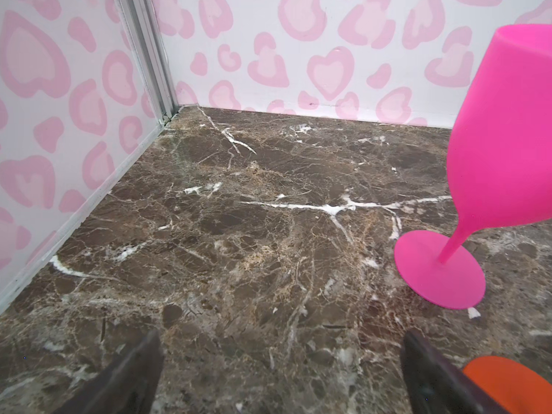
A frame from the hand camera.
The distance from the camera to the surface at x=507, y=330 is 18.6 centimeters.
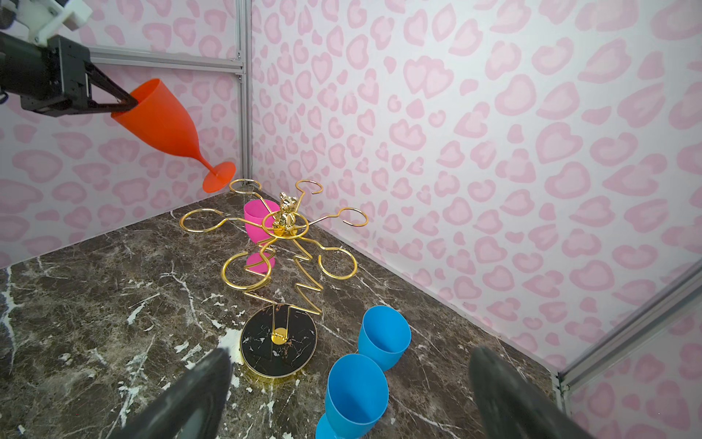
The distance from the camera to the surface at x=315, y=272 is 70.0 centimeters.
